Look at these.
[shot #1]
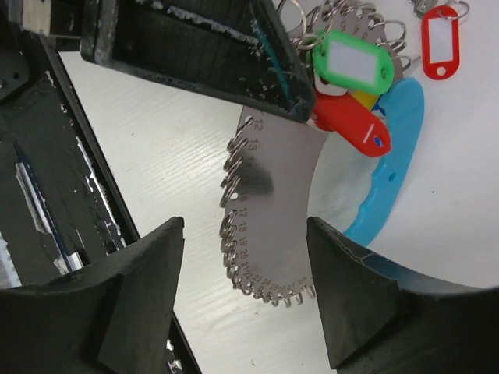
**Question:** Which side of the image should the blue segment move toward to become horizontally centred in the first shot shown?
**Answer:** Left.

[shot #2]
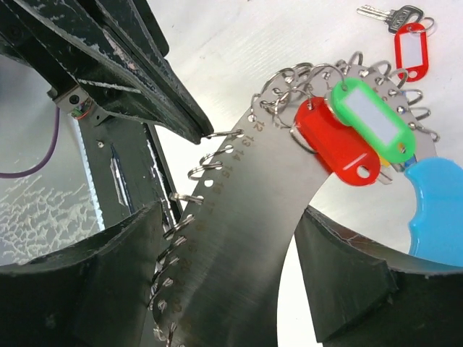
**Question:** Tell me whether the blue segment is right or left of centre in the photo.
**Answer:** Right.

